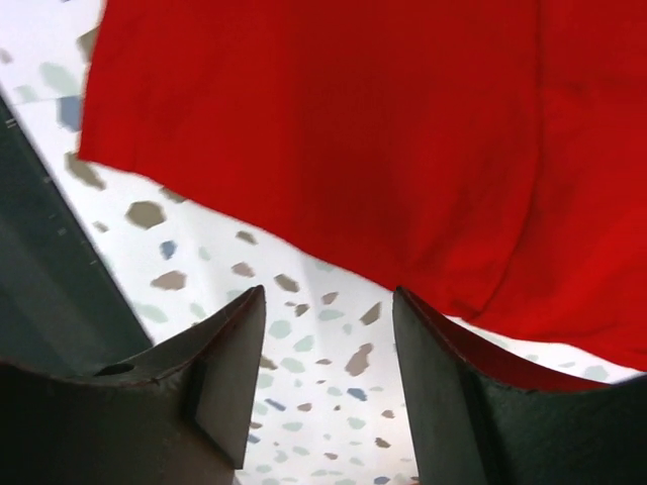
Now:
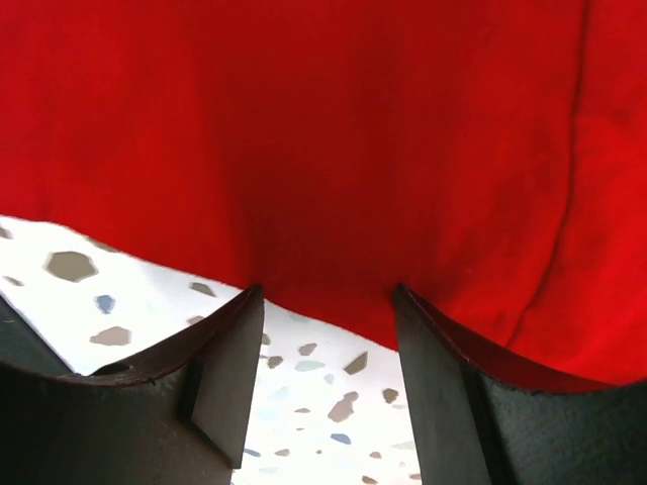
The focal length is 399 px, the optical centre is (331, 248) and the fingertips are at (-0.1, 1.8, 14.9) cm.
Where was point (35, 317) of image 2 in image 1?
[113, 262]
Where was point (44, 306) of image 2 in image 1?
[121, 251]
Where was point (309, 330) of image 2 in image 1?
[333, 278]
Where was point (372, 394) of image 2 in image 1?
[385, 346]
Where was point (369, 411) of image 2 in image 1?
[383, 365]
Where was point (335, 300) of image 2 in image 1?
[354, 249]
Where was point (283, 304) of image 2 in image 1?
[312, 252]
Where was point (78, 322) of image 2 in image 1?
[144, 267]
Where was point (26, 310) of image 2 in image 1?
[107, 254]
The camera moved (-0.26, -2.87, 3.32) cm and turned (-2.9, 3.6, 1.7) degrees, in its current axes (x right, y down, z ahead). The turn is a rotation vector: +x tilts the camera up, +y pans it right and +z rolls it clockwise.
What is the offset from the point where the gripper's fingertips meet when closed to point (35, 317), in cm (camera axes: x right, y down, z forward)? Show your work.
In image 1: (113, 262)
Lens distortion: small
Without the rotation = (113, 262) rotated by (2.9, -3.6, -1.7) degrees = (80, 249)
Disparity in y = 249 − 317 = -68 px
Pixels from centre = 249 − 248 = 1 px
Depth = (focal length × move down − pixels from centre × move ahead) ÷ disparity = (399 × (-2.87) − 1 × 3.32) ÷ (-68) = (-1145.13 − 3.32) ÷ (-68) = -1148.45 ÷ (-68) = 16.9 cm
Right of the camera ≈ -12.7 cm
Down from the camera ≈ 3.0 cm
Offset = (right, down, depth) − fingertips = (-12.7, 3.0, 16.9) − (-0.1, 1.8, 14.9) = (-12.6, 1.2, 2.0) cm
Between the fingers? no
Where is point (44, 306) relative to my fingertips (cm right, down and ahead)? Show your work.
In image 1: (121, 251)
Lens distortion: small
Without the rotation = (121, 251) rotated by (2.9, -3.6, -1.7) degrees = (88, 237)
Disparity in y = 237 − 306 = -69 px
Pixels from centre = 237 − 248 = -11 px
Depth = (focal length × move down − pixels from centre × move ahead) ÷ disparity = (399 × (-2.87) − (-11) × 3.32) ÷ (-69) = (-1145.13 − (-36.52)) ÷ (-69) = -1108.61 ÷ (-69) = 16.1 cm
Right of the camera = (x − centre x) × depth ÷ focal length = (44 − 331) × 16.1 ÷ 399 = -11.6 cm
Down from the camera = (y − centre y) × depth ÷ focal length = (306 − 248) × 16.1 ÷ 399 = 2.3 cm
Offset = (right, down, depth) − fingertips = (-11.6, 2.3, 16.1) − (-0.1, 1.8, 14.9) = (-11.5, 0.5, 1.2) cm
Between the fingers? no
